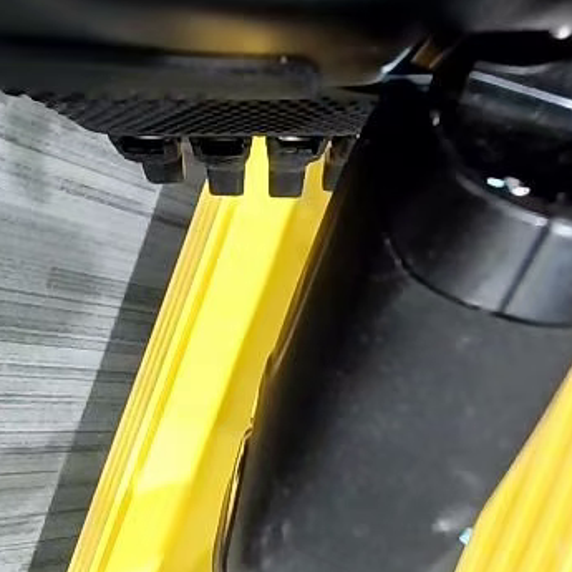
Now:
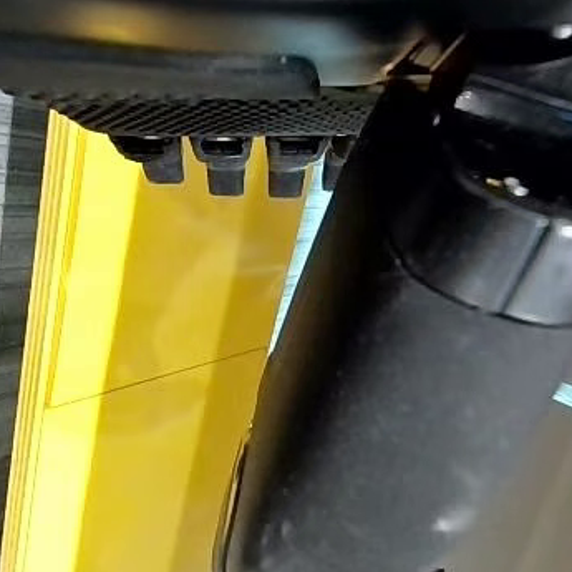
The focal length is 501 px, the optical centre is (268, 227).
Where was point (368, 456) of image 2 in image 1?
on the gripper
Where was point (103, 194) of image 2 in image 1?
[192, 400]
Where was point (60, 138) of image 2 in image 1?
[164, 342]
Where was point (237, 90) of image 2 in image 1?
on the gripper
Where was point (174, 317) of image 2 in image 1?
hidden
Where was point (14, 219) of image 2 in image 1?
[102, 390]
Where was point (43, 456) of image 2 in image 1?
out of view
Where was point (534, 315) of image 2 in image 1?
on the gripper
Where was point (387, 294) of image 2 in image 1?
on the gripper
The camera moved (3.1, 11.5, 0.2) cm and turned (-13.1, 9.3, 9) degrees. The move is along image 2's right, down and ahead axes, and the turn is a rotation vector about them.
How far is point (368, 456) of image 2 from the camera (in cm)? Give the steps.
Same point in image 1: it moves with the camera, so can't triangulate
Estimated depth ≈ 8.0 cm
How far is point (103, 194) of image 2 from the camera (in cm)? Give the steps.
Same point in image 1: (192, 400)
Lens distortion: small
Corrected for the turn = (192, 400) rotated by (13.1, -9.3, -9) degrees = (132, 299)
Disparity in y = 299 − 194 = 105 px
Pixels from centre = 299 − 227 = 72 px
Depth = (focal length × move down − pixels from centre × move ahead) ÷ disparity = (501 × 11.5 − 72 × 0.2) ÷ 105 = (5761.5 − 14.4) ÷ 105 = 5747.1 ÷ 105 = 54.7 cm
